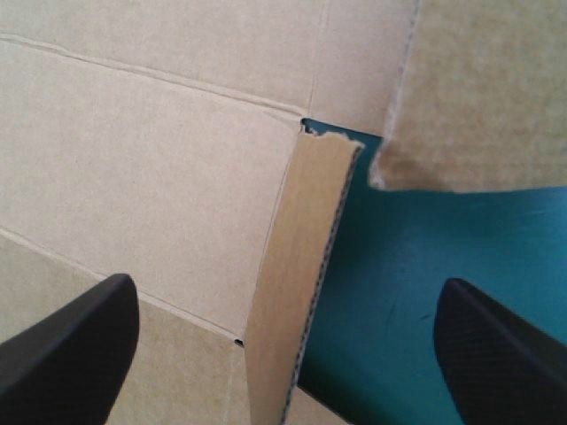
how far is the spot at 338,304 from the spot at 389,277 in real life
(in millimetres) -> Straight line: 27 millimetres.
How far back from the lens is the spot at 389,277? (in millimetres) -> The camera is 181 millimetres from the spot at 389,277.
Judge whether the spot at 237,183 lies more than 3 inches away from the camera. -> yep
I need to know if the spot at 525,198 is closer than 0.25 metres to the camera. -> yep
